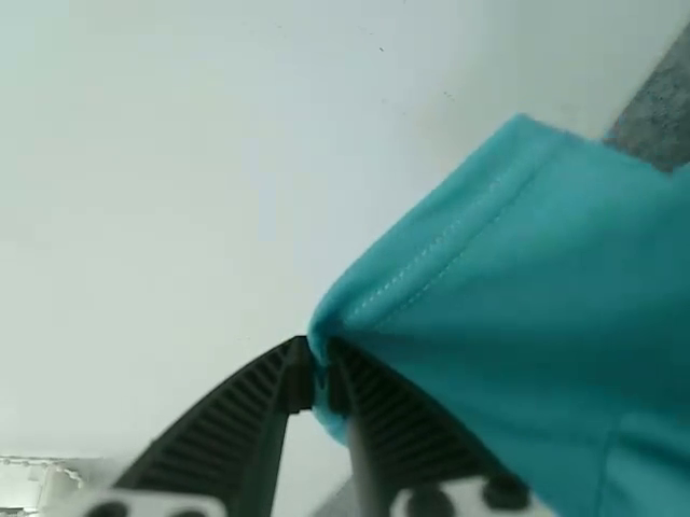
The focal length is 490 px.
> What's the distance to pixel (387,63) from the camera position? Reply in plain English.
That's 26.2 cm.
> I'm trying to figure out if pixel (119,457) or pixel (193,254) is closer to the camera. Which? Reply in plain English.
Pixel (193,254).
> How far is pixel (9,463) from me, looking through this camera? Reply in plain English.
Around 35.7 cm.
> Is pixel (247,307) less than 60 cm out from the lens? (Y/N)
Y
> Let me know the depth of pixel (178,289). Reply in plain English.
It's about 31.5 cm away.
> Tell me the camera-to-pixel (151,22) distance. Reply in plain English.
Somewhere near 20.5 cm.
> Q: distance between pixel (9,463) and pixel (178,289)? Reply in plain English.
Approximately 19.7 cm.
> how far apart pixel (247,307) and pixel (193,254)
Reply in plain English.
The distance is about 6.0 cm.
